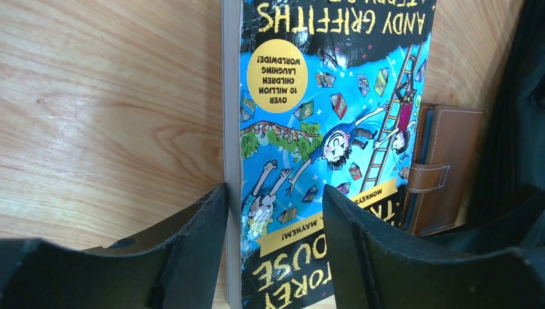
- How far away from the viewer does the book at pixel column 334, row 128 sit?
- Approx. 148 mm
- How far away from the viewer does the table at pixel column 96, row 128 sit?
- Approx. 119 mm
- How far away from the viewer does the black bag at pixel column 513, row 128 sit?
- Approx. 225 mm
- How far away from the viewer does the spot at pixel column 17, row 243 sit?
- Approx. 34 mm
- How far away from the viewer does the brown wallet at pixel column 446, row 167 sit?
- Approx. 216 mm
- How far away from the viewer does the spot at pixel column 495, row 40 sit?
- Approx. 230 mm
